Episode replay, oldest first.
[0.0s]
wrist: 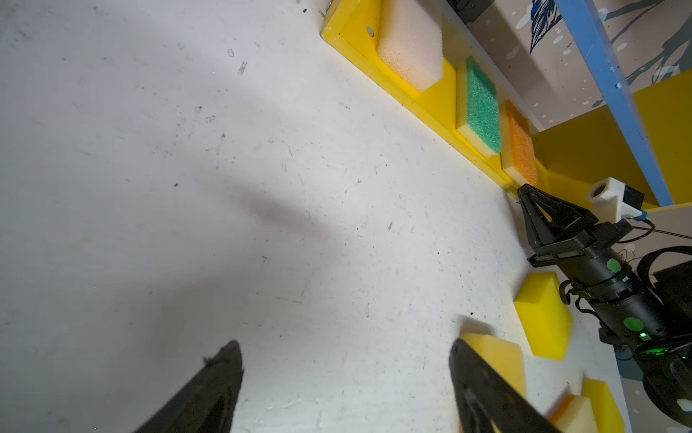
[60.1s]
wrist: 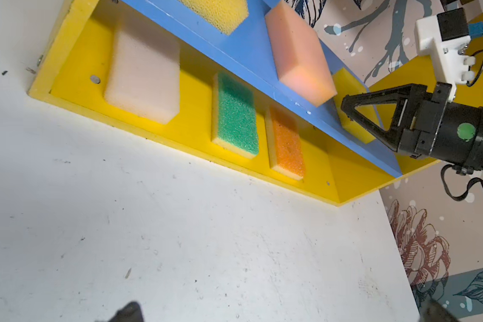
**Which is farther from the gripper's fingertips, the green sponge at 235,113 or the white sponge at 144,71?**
The green sponge

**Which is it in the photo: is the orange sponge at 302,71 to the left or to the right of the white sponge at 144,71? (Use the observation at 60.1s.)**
Right

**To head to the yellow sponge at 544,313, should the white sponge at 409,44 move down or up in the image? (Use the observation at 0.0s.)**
Down

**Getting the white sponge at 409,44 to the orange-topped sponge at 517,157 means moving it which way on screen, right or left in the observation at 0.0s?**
Right

